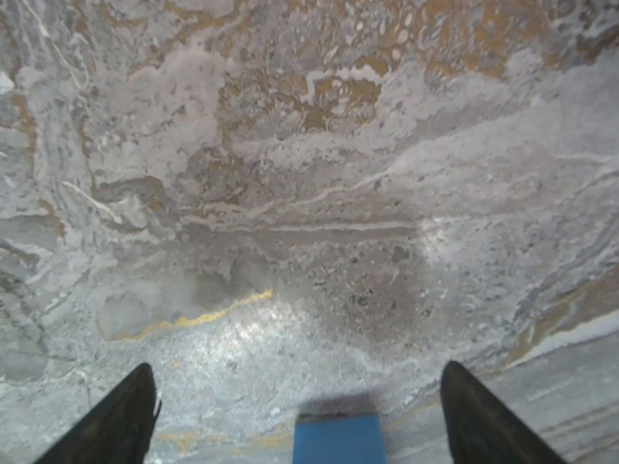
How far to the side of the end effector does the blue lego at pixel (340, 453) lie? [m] From here, 0.013 metres right.
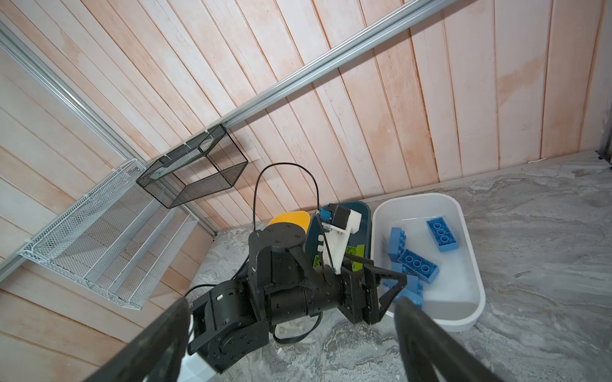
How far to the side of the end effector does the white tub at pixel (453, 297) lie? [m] From here, 0.284 metres right.
